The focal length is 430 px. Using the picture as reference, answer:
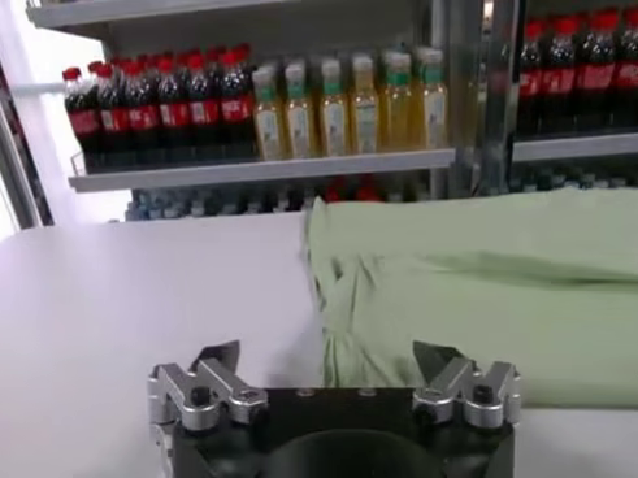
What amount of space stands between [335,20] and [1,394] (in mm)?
1189

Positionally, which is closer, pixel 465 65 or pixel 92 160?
pixel 465 65

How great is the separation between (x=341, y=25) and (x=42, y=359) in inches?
45.68

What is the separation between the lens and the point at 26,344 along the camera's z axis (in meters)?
0.271

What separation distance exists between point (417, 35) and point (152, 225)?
3.434ft

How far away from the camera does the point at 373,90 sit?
0.931 m

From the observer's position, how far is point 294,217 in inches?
17.13

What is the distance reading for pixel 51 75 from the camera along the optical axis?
1528 mm

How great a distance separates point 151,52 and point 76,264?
3.410 feet

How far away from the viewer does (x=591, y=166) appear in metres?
1.167

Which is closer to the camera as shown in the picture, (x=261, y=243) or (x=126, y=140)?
(x=261, y=243)

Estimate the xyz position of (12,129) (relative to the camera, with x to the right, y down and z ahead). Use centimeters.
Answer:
(-63.4, -22.7, 85.6)

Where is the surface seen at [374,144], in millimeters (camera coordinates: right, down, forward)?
(122, -207, 956)

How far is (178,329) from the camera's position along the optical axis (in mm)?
277

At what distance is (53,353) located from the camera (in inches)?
10.28

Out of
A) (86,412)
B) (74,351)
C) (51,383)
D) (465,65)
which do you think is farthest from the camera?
(465,65)

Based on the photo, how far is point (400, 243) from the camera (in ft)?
1.192

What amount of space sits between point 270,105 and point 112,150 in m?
0.390

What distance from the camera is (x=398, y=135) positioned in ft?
3.138

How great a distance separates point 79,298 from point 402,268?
0.248m

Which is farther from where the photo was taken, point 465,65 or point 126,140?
point 126,140

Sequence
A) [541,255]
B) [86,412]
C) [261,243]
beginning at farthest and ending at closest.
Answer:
[261,243] → [541,255] → [86,412]

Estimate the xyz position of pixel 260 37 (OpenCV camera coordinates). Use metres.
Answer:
(-0.163, -0.559, 1.187)
